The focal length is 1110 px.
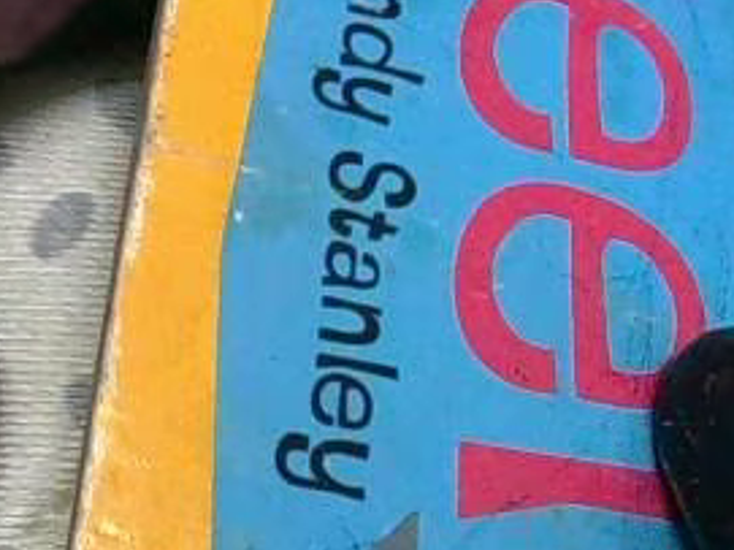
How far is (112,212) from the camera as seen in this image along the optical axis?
0.380ft

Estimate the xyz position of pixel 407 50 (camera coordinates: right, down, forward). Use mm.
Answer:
(4, -22, 111)

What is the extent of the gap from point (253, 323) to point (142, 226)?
0.013 meters

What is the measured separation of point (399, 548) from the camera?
0.301ft

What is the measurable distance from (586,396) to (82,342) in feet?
0.162

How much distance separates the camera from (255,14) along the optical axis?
10.6cm

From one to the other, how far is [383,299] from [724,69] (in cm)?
5.1

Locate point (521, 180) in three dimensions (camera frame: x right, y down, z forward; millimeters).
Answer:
(15, -9, 110)

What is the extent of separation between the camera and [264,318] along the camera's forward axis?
9.5 centimetres

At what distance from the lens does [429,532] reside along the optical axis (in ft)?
0.307

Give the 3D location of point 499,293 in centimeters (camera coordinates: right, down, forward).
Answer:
(1.2, 0.2, 10.4)

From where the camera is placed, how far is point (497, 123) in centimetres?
11.1

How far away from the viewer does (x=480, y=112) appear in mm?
111

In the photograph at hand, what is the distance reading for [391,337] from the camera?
99 millimetres

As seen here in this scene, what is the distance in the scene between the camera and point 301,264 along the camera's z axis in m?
0.098

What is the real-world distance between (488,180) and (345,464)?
0.033 meters

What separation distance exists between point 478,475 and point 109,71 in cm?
6.1

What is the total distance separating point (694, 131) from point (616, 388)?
0.105ft
